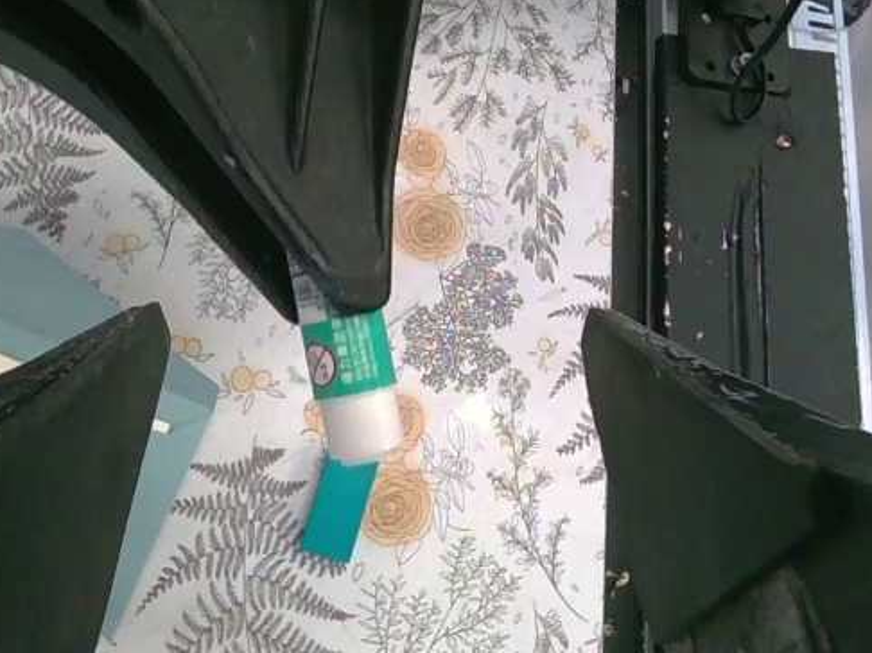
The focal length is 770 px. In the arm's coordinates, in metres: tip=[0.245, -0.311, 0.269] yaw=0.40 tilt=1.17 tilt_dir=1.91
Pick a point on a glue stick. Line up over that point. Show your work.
Glue stick: pixel (350, 370)
Where the gripper would land: (353, 343)
Gap right in the picture ~ 0.000 m
Gap up in the picture ~ -0.006 m
Picture right, in the arm's axes = (cos(yaw), sin(yaw)) = (cos(0.40), sin(0.40)) = (0.921, 0.389)
Picture up, in the arm's axes = (-sin(yaw), cos(yaw)) = (-0.389, 0.921)
Move = gap right * picture right + gap up * picture up = 0.000 * (0.921, 0.389) + (-0.006) * (-0.389, 0.921) = (0.002, -0.006) m
Target = tip + move = (0.245, -0.311) + (0.002, -0.006) = (0.247, -0.317) m
Distance to move = sqrt(0.002**2 + (-0.006)**2) = 0.006 m
Lined up before the move (within 0.02 m)? 0.006 < 0.02, so yes
